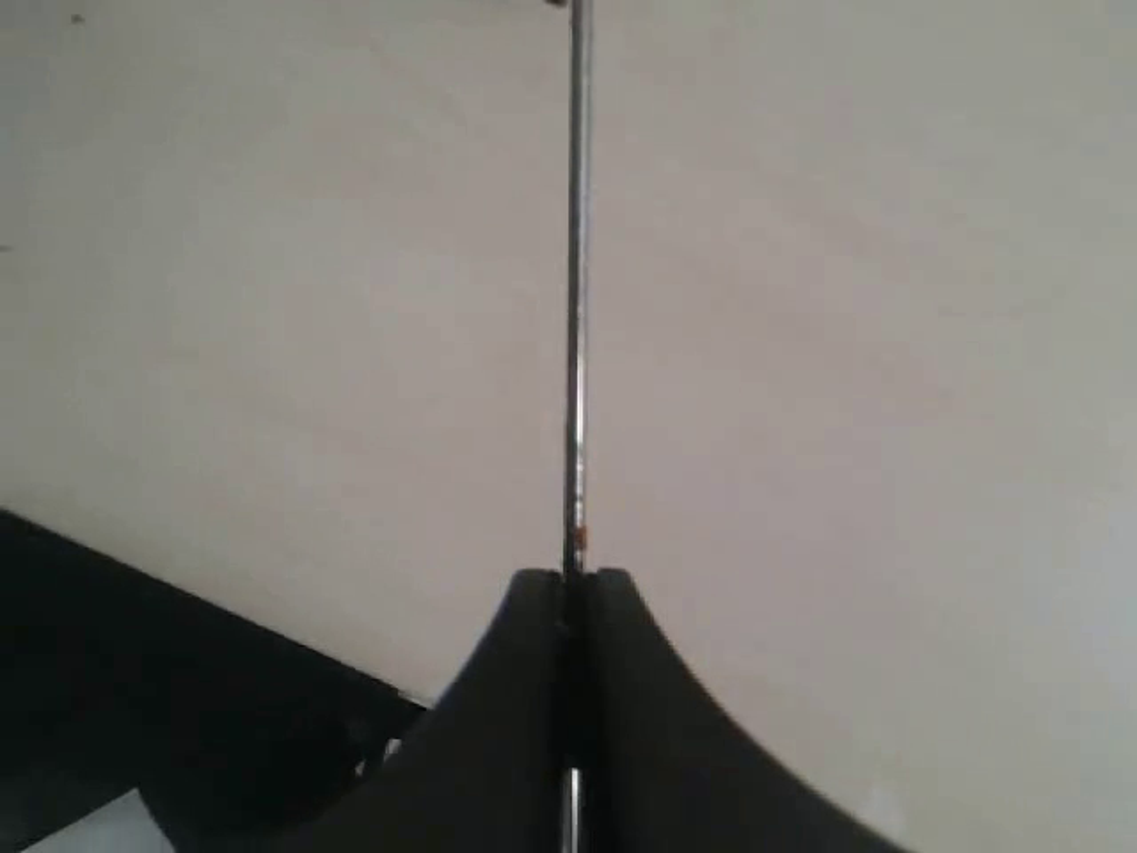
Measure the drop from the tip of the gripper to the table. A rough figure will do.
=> 159 millimetres
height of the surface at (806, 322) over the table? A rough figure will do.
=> 0 millimetres
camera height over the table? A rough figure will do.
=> 270 millimetres
